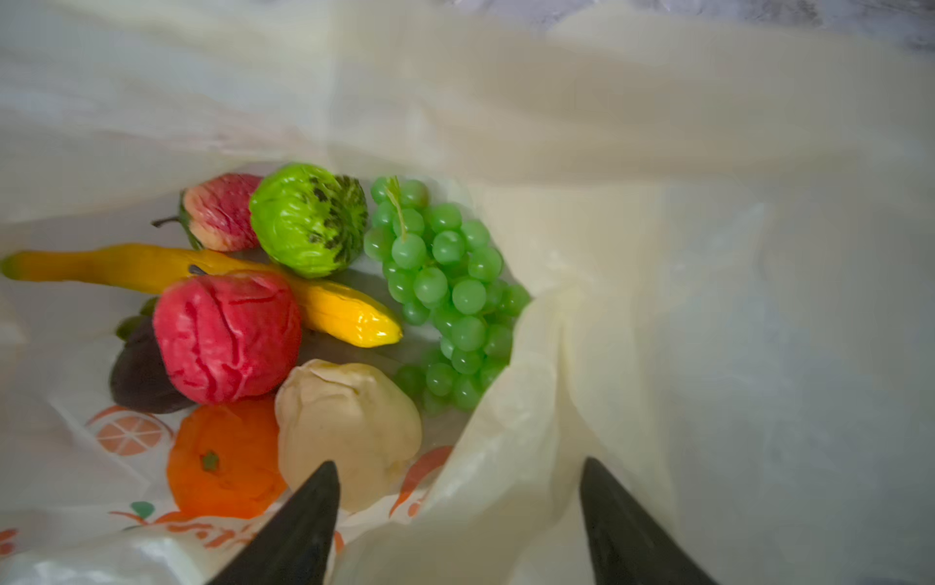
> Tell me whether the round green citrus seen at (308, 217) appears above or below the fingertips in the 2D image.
above
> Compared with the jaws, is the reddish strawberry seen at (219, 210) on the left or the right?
left
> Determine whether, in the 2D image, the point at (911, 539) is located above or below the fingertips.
below
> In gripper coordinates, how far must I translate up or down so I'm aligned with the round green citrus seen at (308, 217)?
up: 4.0 cm
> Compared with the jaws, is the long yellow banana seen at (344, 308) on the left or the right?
left
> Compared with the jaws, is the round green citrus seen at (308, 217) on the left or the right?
left
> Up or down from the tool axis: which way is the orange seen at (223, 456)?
down
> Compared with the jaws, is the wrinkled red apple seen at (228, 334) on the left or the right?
left
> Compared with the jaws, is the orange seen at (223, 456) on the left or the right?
left
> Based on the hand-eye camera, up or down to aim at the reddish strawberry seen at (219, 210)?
up
